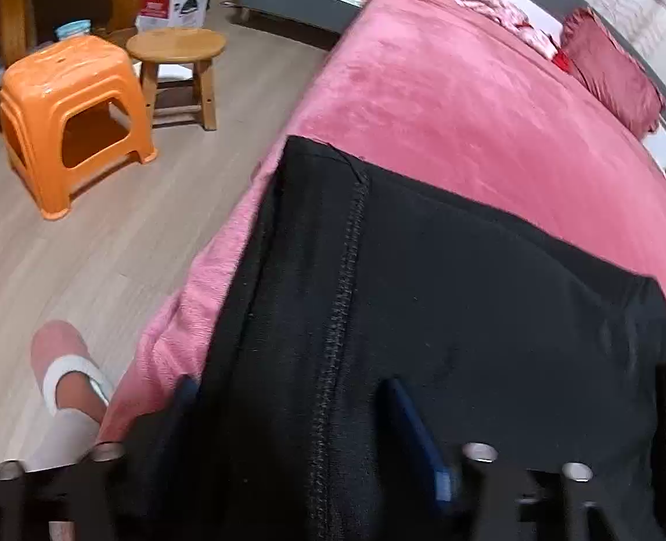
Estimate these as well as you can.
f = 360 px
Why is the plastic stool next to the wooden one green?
It's orange, not green.
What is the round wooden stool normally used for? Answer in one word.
Sitting
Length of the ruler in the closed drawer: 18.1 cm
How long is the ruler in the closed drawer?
The ruler in the closed drawer is 18.1 cm long.
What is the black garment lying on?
It is lying on a bed with a pink cover.
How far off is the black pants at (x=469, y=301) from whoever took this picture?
Looks like 140 mm.
